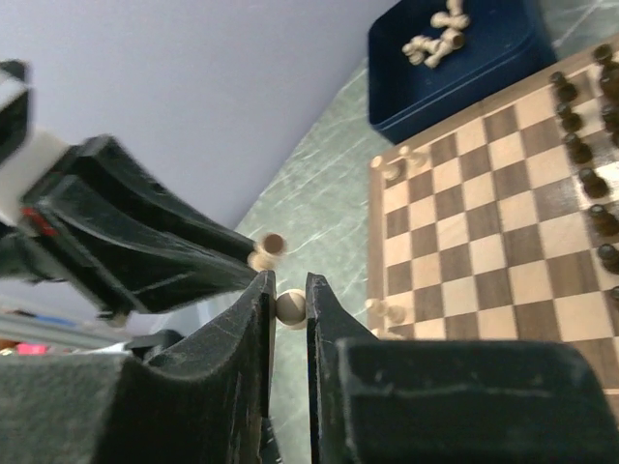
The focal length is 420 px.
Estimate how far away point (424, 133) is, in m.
0.45
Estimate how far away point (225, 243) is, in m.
0.25
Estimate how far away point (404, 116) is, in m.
0.44
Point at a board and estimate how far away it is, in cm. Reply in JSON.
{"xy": [483, 239], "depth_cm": 35.2}
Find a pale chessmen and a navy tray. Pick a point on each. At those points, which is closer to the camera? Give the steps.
Pale chessmen: at (270, 248), depth: about 23.7 cm
Navy tray: at (446, 94), depth: about 40.9 cm
Comparison: 23.7 < 40.9
Closer to the camera: pale chessmen
